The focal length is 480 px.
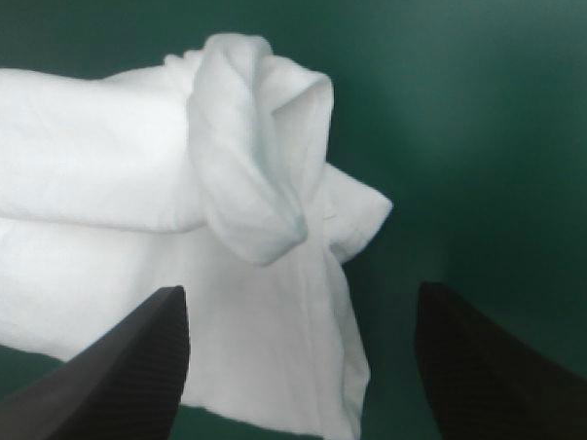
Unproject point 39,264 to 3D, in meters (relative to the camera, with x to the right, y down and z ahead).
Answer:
(-0.079, 0.014, 0.151)

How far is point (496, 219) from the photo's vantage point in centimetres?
12.7

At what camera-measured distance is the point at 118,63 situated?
0.533 feet

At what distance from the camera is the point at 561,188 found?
0.387 ft

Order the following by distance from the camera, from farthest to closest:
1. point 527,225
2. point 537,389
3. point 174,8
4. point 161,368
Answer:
point 174,8
point 527,225
point 161,368
point 537,389

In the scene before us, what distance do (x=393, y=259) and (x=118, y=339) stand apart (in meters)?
0.080

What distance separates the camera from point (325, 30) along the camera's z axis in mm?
131

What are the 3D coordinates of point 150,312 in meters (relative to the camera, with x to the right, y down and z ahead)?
(-0.030, 0.020, 0.103)

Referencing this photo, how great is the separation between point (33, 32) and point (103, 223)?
9.2cm

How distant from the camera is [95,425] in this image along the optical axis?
0.073m

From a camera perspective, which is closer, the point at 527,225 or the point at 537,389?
the point at 537,389

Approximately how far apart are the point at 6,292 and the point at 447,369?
5.23 inches

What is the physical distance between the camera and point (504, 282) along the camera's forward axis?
5.12 inches

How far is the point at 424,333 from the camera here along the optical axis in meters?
0.115

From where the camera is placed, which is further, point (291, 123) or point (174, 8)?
point (174, 8)

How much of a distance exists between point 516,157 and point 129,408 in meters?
0.103

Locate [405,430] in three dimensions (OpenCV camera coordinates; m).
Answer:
(0.035, 0.066, 0.156)

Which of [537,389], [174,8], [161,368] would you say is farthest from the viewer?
[174,8]

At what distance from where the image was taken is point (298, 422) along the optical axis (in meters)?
0.148

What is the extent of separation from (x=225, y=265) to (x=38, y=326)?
2.58 inches

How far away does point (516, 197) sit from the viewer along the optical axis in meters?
0.123

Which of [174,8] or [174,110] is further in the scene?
[174,8]

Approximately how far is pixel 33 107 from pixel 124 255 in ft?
0.161
